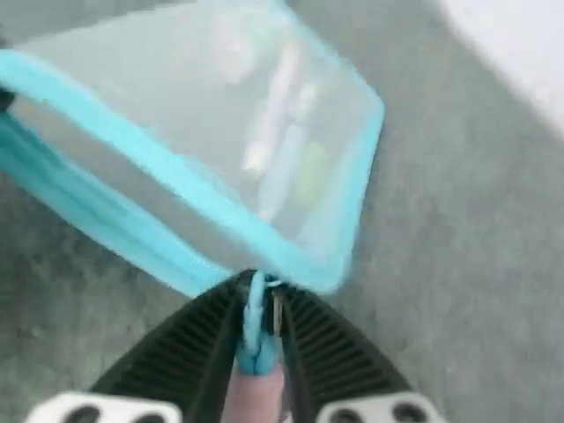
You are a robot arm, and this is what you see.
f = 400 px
what's the real distance the point at (x=444, y=307) to the point at (x=309, y=117)
(in mm)
=> 148
Checking: how far is the point at (x=421, y=89) from my camera right now? (in mm)
=> 313
Distance, the point at (x=331, y=127) to the point at (x=352, y=123)? (in mm)
=> 17
